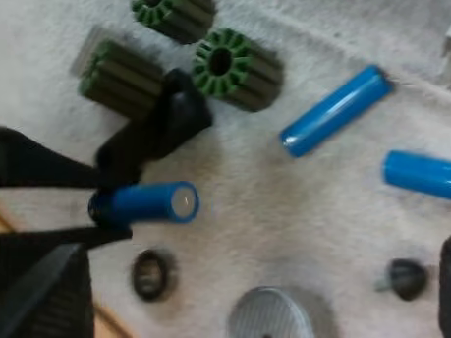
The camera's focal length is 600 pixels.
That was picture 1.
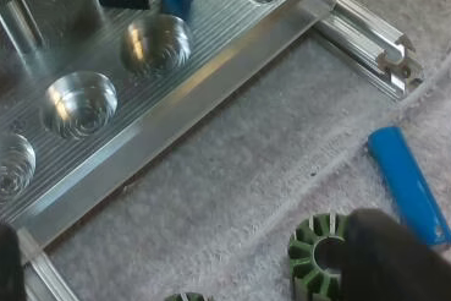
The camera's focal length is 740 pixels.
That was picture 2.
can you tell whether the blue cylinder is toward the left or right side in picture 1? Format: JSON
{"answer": "right"}
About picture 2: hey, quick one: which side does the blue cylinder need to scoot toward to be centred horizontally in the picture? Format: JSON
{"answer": "left"}
